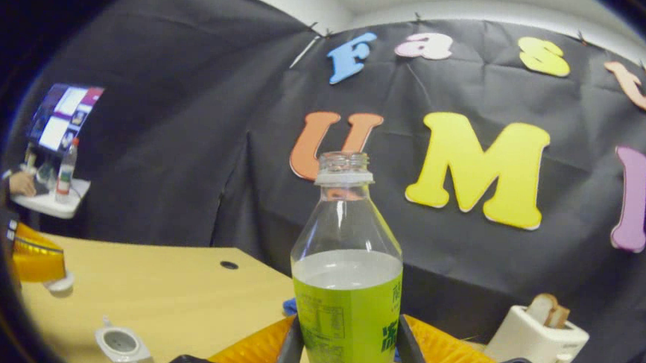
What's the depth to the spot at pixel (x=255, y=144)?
Roughly 42.0 inches.
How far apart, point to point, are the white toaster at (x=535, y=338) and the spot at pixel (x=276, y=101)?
Roughly 53.8 inches.
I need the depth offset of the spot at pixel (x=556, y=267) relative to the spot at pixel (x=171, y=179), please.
Roughly -23.9 inches.
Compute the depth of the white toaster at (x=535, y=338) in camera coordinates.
Roughly 6.5 inches.
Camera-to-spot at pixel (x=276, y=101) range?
Roughly 46.4 inches.
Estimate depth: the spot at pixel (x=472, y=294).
Roughly 15.6 inches.
